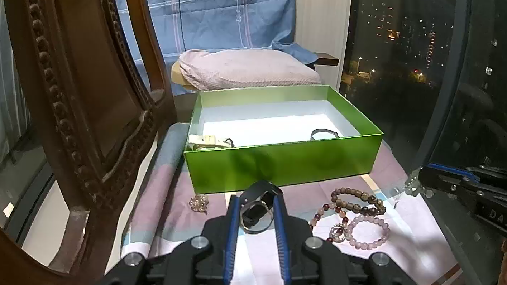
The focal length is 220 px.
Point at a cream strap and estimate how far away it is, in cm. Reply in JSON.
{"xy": [196, 141], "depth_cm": 27.9}
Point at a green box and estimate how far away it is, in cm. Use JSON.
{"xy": [216, 170], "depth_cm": 27.1}
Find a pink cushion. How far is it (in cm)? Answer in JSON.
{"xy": [250, 67], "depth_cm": 54.6}
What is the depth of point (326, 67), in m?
1.223
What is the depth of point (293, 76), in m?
0.501
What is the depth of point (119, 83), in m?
0.220
